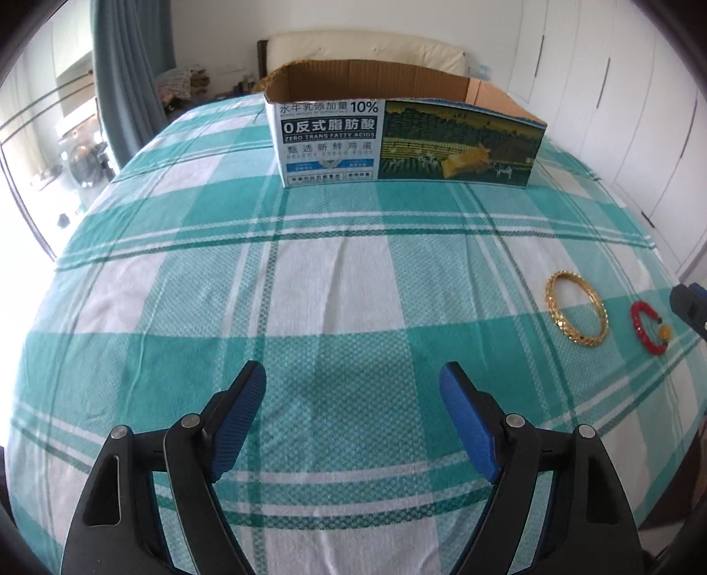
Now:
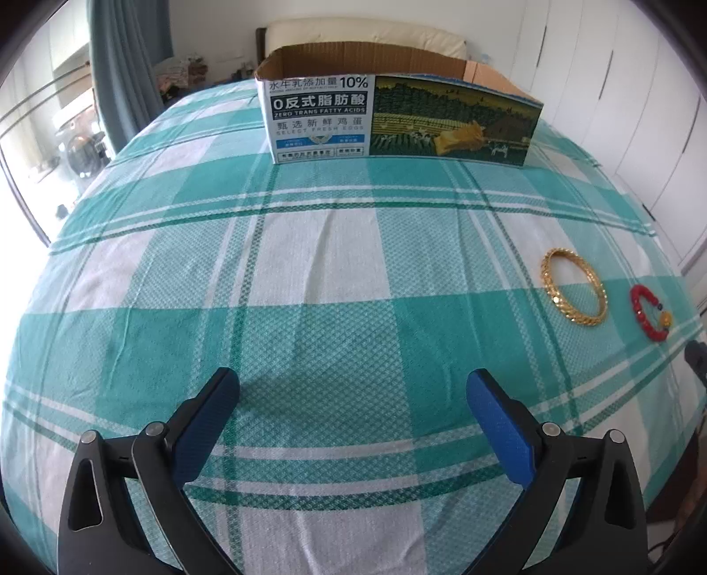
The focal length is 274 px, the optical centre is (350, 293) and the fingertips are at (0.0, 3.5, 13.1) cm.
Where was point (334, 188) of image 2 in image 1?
[345, 214]
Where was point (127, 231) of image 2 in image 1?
[136, 252]
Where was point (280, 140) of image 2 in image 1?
[291, 164]
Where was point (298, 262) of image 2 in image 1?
[314, 293]
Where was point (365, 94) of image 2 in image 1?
[375, 119]
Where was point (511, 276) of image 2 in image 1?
[517, 301]
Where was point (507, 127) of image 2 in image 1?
[512, 148]
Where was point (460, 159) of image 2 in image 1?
[466, 181]
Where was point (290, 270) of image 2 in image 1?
[306, 300]
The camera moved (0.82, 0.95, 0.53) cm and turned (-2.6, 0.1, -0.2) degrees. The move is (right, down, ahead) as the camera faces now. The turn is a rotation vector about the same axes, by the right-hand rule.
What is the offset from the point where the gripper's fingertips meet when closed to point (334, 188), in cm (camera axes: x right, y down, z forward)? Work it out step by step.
Same point in image 1: (345, 214)
Lens distortion: too large to triangulate
Depth by eye ≈ 19.4 cm
Right of the camera ≈ -1.2 cm
Down from the camera ≈ -7.8 cm
From the fingertips = (right, down, depth) − fingertips = (-1.2, -7.8, 19.4) − (0.0, 3.5, 13.1) = (-1.2, -11.3, 6.3) cm
Between the fingers? no
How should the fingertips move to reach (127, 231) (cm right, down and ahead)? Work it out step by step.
Same point in image 1: (136, 252)
Lens distortion: too large to triangulate
Depth by eye ≈ 16.9 cm
Right of the camera ≈ -18.9 cm
Down from the camera ≈ -5.2 cm
From the fingertips = (right, down, depth) − fingertips = (-18.9, -5.2, 16.9) − (0.0, 3.5, 13.1) = (-18.9, -8.7, 3.8) cm
Between the fingers? no
